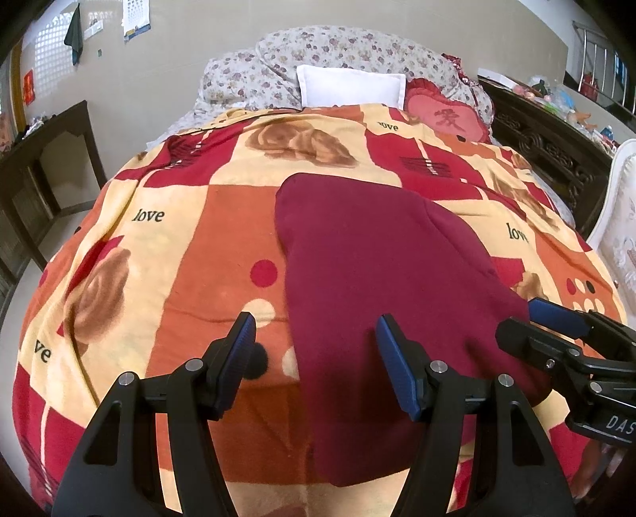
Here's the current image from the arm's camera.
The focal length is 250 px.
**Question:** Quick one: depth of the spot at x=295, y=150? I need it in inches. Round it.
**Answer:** About 15 inches from the camera.

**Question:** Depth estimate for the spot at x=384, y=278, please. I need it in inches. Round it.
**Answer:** It's roughly 7 inches from the lens.

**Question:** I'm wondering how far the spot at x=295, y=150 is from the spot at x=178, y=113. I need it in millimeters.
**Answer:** Close to 1155 millimeters.

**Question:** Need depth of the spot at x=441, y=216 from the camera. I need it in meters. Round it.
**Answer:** Maybe 0.22 meters.

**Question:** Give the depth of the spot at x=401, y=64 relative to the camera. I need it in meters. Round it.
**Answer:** Somewhere near 0.72 meters.

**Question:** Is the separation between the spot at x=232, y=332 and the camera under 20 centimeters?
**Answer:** Yep

